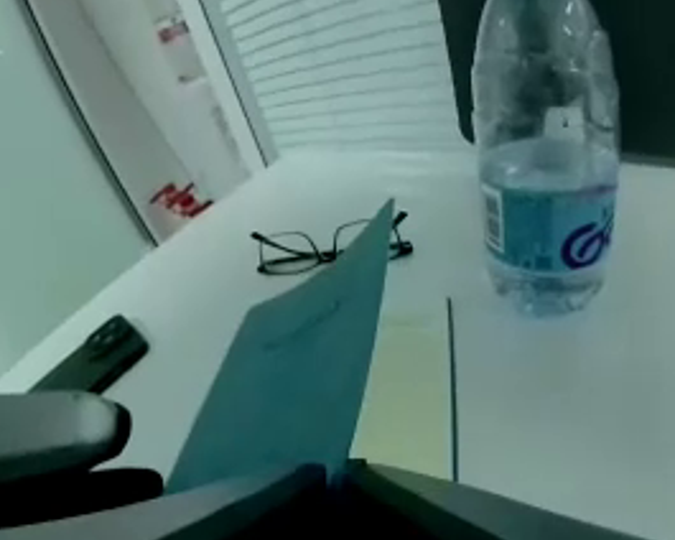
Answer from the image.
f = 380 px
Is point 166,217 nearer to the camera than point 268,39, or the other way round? For point 268,39 versus point 166,217, closer to the camera is point 268,39.
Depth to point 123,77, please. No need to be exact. The distance between the lens and point 123,77 is 5 ft.
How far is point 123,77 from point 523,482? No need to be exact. The direct distance between point 123,77 and point 523,482 works out to 6 ft.
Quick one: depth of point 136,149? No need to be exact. The distance from the camera to point 136,149 is 5 ft.
